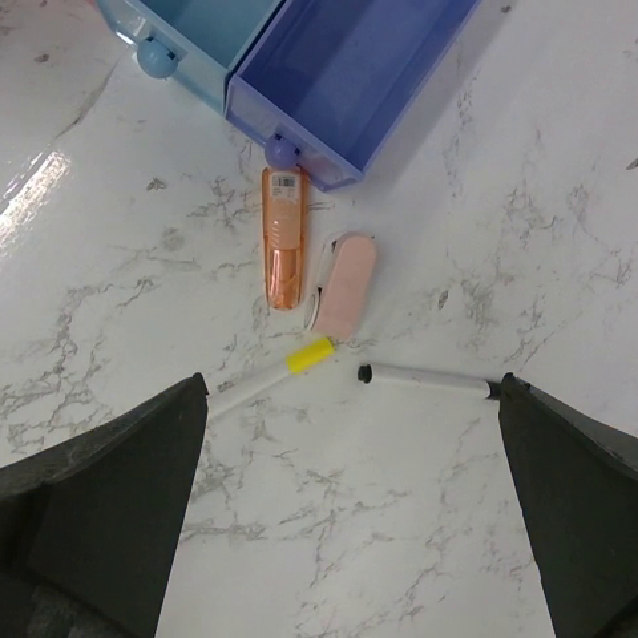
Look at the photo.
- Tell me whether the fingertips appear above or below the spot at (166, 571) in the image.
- Above.
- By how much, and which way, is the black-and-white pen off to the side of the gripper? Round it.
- Right by 0.01 m.
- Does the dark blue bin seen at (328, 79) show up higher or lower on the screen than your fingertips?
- Higher.
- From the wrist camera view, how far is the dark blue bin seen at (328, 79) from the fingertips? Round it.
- Approximately 0.23 m.
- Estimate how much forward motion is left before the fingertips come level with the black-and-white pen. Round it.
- Approximately 0.11 m.
